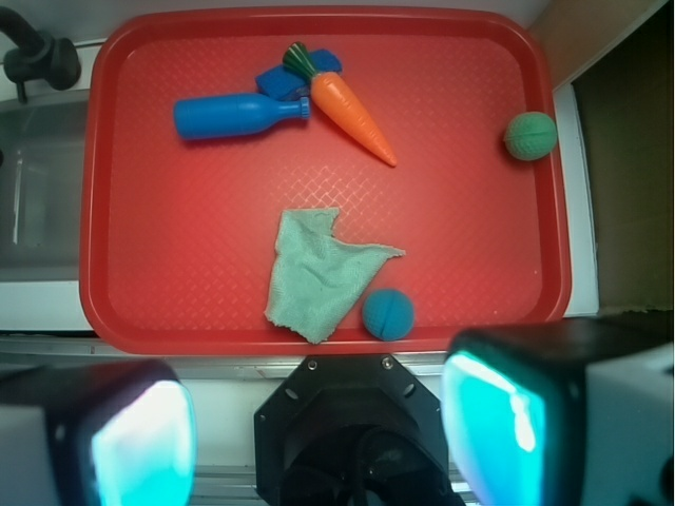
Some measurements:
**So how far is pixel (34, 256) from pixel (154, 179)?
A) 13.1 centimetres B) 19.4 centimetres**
A) 13.1 centimetres

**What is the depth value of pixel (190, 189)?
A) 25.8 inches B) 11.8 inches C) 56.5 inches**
B) 11.8 inches

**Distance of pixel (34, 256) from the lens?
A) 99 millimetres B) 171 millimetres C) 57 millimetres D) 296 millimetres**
D) 296 millimetres

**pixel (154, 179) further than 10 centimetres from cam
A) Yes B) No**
A) Yes

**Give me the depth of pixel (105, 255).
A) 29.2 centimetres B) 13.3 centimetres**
A) 29.2 centimetres

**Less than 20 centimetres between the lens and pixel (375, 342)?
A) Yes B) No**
B) No

